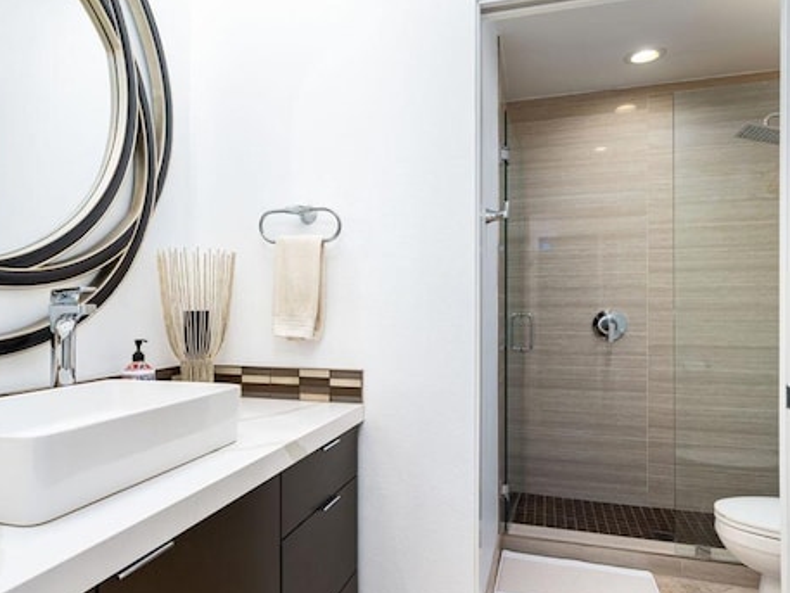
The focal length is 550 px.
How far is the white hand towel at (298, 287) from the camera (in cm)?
175.3
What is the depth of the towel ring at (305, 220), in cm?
179.0
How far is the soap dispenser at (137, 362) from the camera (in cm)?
152.1
